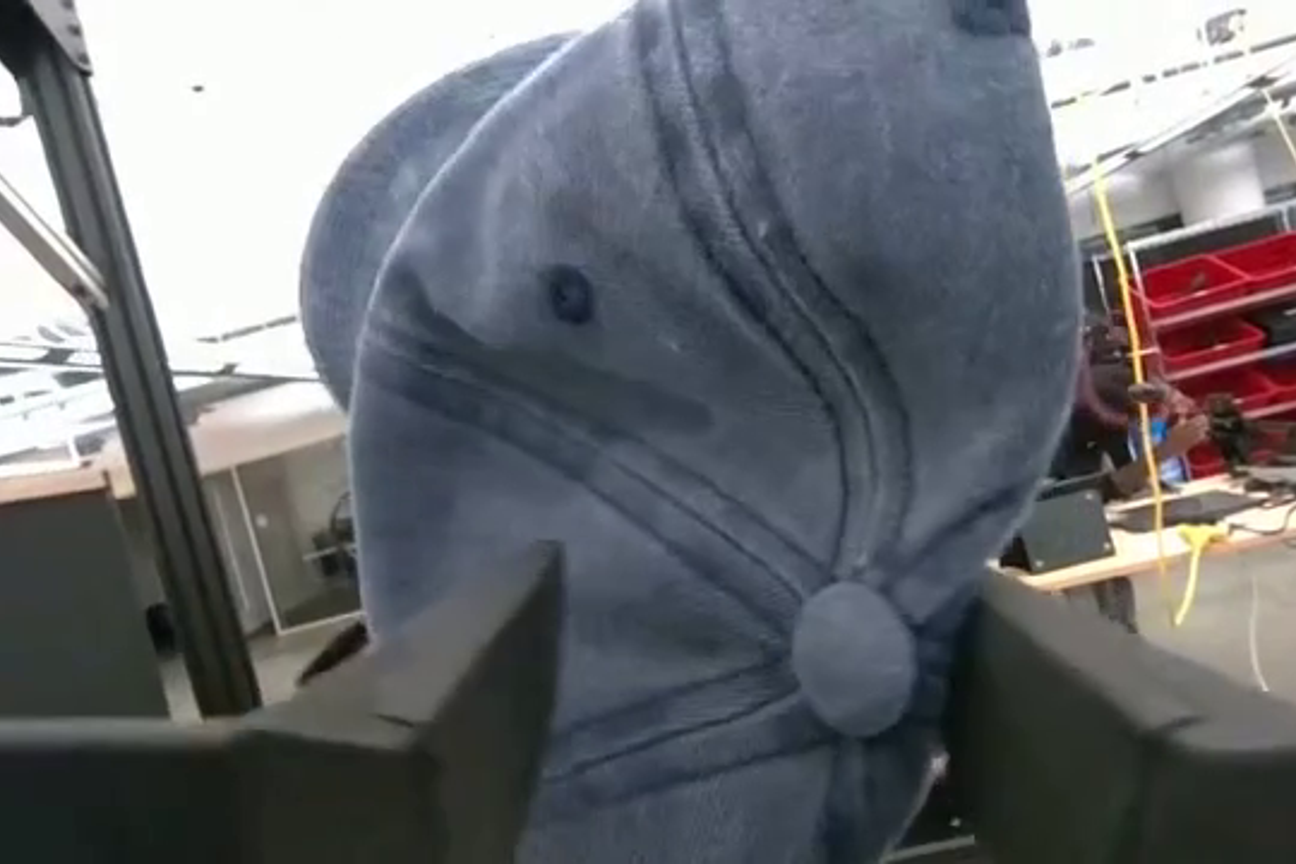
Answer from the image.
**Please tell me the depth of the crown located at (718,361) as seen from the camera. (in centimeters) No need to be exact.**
10 centimeters

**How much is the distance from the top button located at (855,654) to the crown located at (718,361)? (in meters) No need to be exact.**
0.04 meters

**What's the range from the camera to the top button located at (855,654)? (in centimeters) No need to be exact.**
9 centimeters

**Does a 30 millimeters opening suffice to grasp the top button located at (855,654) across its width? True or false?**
True

